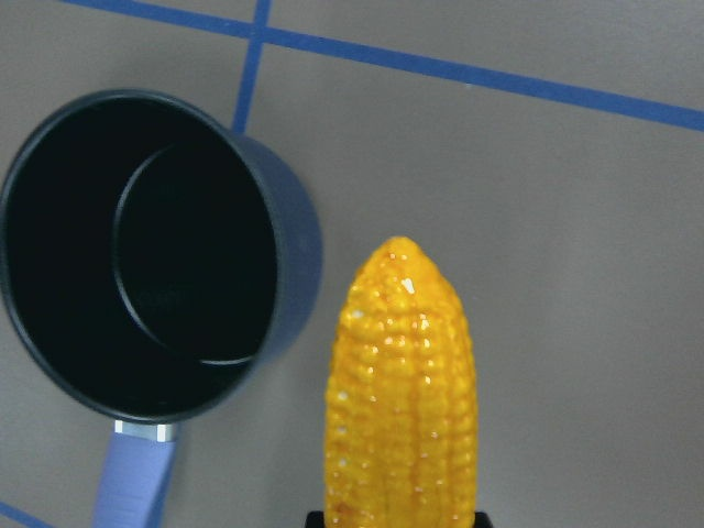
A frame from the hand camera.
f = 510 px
The camera's distance to the surface at (234, 457) comes out to 35.3 cm.
In camera coordinates, the surface at (471, 211) has a depth of 30.1 cm.
From the surface at (322, 320) to the surface at (234, 457) it is 11.8 cm.
In this photo, of the surface at (683, 202) and the surface at (322, 320), the one closer to the camera is the surface at (683, 202).
Along the camera's viewing axis, the surface at (150, 270) is 34.9 cm out.
